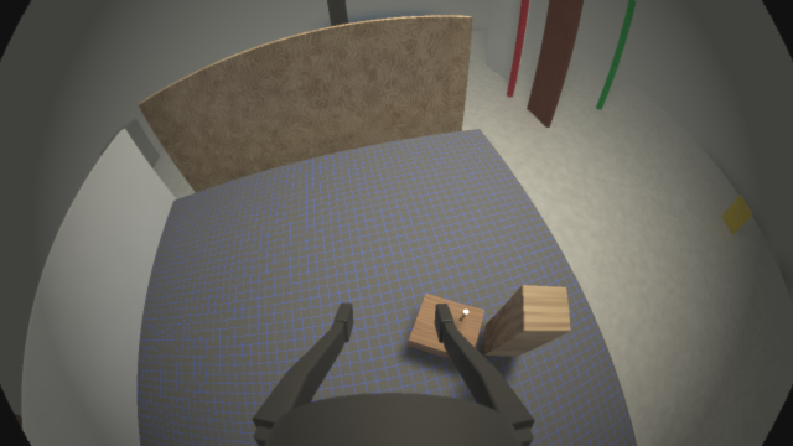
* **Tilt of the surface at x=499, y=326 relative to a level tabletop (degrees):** 90
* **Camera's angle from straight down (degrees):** 36
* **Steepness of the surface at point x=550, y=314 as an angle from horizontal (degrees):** 0
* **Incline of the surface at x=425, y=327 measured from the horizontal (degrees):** 0
